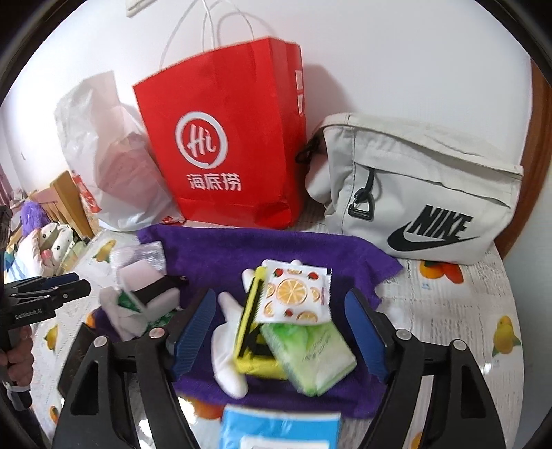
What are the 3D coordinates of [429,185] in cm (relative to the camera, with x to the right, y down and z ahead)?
(17.5, -5.8, 20.0)

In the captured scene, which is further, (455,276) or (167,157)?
(167,157)

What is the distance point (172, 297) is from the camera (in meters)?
0.230

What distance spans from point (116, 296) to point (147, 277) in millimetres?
64

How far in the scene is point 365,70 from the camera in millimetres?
234

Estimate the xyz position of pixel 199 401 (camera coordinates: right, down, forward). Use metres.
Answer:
(-0.087, 0.179, 0.163)

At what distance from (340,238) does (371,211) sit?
0.176 feet

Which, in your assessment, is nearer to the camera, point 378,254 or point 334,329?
point 334,329

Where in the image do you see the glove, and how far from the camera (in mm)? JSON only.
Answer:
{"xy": [227, 359], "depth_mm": 174}

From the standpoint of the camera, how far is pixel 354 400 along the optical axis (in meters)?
0.131

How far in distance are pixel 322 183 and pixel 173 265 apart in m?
0.254

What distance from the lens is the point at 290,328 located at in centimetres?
16.0

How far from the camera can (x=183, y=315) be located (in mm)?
80

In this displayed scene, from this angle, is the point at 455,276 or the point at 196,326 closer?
the point at 196,326

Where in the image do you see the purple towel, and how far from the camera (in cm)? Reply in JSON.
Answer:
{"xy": [214, 248], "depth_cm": 30.8}

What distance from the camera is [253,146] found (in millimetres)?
242

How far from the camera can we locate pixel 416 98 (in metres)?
0.237

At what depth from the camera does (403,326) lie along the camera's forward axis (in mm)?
206

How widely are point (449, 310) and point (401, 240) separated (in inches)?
4.87
